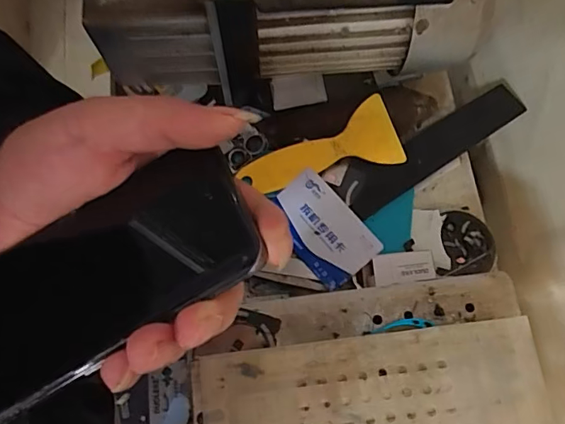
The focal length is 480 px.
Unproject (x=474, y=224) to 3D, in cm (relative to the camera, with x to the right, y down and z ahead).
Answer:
(15.7, 1.0, 39.2)

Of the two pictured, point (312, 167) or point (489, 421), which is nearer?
point (489, 421)

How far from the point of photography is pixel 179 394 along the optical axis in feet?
0.92

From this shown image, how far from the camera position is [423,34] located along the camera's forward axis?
0.33m

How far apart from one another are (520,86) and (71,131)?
1.288ft

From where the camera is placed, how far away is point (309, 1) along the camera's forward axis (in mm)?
302

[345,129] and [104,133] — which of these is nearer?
[104,133]

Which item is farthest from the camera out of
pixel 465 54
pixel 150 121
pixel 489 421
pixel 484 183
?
pixel 484 183

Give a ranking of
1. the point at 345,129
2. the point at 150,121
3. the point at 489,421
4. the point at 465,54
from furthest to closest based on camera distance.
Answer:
the point at 345,129 → the point at 465,54 → the point at 489,421 → the point at 150,121

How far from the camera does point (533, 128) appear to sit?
42.2cm

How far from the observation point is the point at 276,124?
1.313 feet

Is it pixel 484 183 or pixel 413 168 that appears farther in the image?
pixel 484 183

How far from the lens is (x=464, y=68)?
515 mm

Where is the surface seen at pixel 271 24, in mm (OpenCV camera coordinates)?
(-7, -125, 321)

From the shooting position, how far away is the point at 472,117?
1.398 feet

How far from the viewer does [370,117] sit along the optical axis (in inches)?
14.96

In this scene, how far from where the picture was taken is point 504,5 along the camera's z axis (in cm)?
44.3

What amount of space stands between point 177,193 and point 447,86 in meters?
0.31

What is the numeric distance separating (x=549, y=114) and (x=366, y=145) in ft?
0.53

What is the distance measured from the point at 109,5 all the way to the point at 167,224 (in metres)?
0.16

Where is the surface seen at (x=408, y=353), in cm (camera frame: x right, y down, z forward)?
(6.3, 7.1, 24.1)

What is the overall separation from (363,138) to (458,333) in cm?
18.0

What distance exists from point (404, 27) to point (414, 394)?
0.24 m
